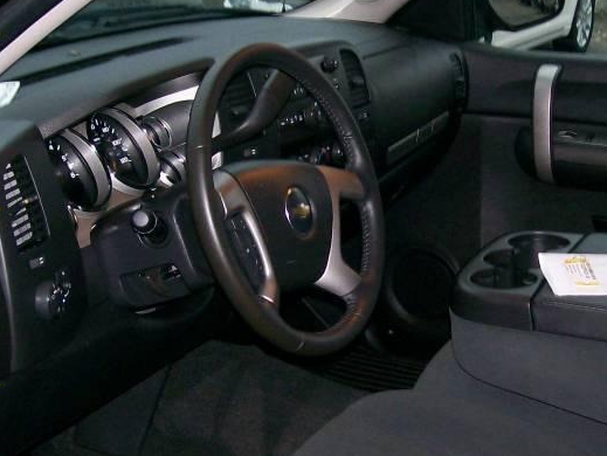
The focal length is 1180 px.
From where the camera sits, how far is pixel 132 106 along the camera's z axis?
2196 mm

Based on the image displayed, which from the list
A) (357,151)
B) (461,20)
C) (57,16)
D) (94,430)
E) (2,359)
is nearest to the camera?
(57,16)

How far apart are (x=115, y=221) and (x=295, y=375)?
1.17 m

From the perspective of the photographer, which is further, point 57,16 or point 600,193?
point 600,193

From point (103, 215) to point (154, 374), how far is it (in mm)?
816

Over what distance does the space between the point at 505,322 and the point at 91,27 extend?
115cm

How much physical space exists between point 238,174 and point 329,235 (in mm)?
240

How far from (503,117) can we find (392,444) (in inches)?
60.8

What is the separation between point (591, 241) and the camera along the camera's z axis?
253cm

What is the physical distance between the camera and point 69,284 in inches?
77.3

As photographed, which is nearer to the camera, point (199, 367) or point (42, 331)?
point (42, 331)

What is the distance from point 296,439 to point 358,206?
0.87m

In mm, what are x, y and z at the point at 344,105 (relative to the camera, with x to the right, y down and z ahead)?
(76, -225, 2188)

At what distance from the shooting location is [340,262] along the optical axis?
2143mm

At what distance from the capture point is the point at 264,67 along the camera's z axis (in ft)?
7.56

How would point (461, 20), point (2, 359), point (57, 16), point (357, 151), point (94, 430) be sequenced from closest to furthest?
1. point (57, 16)
2. point (2, 359)
3. point (357, 151)
4. point (94, 430)
5. point (461, 20)

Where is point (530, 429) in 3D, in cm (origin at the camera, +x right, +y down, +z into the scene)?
(40, 36, 208)

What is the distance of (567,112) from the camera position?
3.13 m

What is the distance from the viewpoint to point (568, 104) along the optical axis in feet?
10.3

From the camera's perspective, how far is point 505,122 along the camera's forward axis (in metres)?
3.29

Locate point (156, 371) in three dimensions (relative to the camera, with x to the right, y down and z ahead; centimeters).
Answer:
(-32, 31, 261)

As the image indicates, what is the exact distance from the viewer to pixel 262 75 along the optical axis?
8.33 feet

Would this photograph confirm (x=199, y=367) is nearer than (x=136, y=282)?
No
